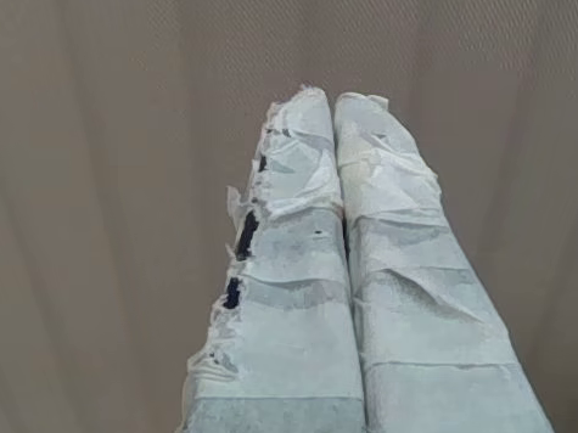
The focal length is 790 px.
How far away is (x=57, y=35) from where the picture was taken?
0.937ft

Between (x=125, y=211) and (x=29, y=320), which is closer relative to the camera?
(x=125, y=211)

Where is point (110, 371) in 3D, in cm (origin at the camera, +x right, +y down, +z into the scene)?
(-9.9, 8.5, 44.6)

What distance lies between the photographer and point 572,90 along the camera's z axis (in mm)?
317

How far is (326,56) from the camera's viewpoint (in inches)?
11.78

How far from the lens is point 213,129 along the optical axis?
32.1 cm

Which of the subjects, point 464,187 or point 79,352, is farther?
point 79,352

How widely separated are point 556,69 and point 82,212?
207 mm

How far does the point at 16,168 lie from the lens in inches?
13.05

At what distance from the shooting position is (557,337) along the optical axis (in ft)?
1.451

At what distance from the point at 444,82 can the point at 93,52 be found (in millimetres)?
135

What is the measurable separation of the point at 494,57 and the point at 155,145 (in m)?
0.139

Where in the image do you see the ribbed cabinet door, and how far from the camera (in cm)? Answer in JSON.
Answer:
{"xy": [93, 23], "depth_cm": 28.3}

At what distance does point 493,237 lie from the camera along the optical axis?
0.378 meters

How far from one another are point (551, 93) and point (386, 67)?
0.069m

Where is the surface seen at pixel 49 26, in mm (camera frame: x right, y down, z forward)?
(-87, -69, 283)

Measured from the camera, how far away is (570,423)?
1.730 ft
